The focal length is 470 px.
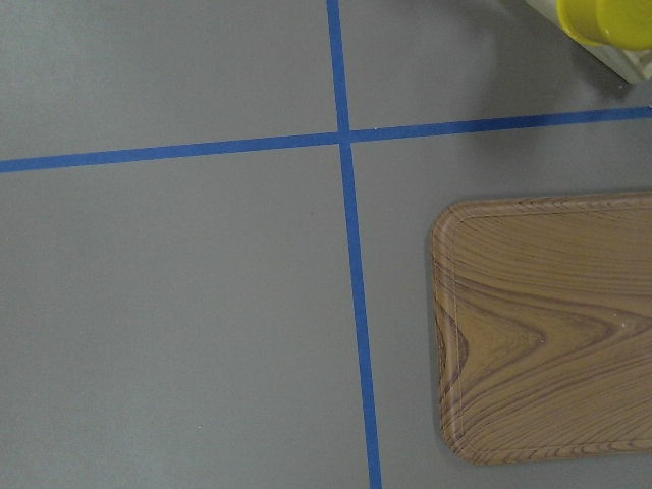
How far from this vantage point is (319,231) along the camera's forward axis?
1.309 ft

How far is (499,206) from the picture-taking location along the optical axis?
38.8cm

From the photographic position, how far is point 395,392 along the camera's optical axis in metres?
0.401

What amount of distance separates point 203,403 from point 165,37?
30.9cm

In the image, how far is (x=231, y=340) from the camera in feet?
1.307

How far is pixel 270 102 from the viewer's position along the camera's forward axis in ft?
1.303

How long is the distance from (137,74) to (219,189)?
118 mm

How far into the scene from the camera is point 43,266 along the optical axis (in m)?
0.395

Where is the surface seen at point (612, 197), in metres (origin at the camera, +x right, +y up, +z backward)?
(0.237, 0.041, -0.390)

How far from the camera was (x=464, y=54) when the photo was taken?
400mm

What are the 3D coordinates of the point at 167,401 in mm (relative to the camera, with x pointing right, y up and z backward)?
(-133, -131, -398)

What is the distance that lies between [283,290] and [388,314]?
9.1cm

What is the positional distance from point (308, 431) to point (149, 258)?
0.650ft

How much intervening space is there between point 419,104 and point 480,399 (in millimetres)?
251

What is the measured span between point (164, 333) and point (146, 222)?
9.4 centimetres

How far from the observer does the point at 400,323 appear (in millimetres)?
401

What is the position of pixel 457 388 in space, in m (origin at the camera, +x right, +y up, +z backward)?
(0.108, -0.116, -0.387)

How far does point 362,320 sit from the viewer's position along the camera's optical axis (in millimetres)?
400
